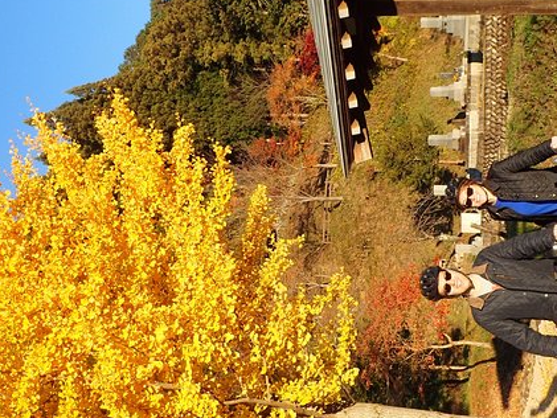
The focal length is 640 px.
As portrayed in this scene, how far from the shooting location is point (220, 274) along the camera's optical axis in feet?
35.3

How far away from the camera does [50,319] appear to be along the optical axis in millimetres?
11723

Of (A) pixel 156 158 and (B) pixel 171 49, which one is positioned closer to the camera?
(A) pixel 156 158

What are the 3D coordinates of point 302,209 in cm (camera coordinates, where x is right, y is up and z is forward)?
(105, -2, 2771)

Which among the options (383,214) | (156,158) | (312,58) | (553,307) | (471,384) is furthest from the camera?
(312,58)

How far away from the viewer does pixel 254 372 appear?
10518 mm

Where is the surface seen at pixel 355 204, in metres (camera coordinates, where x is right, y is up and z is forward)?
(3.22, 0.20, 26.50)

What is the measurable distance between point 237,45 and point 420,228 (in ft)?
46.4

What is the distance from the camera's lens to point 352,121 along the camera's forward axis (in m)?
10.00

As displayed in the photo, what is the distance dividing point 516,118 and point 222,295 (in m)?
12.0

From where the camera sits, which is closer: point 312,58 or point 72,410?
point 72,410

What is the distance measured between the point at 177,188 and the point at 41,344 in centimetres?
422

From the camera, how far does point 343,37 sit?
8840 mm

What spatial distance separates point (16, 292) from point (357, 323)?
1226 centimetres

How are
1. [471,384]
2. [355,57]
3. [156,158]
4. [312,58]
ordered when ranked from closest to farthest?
[355,57], [156,158], [471,384], [312,58]

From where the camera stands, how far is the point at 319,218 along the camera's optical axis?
28.1 meters

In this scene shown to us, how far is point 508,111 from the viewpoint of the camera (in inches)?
764

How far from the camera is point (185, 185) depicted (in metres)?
14.0

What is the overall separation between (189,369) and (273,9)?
78.9ft

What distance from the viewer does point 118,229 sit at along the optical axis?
13.5 meters

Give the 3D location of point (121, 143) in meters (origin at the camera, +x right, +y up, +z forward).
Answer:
(-3.47, 1.46, 14.55)

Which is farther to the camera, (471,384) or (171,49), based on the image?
(171,49)

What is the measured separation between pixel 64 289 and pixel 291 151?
1870cm
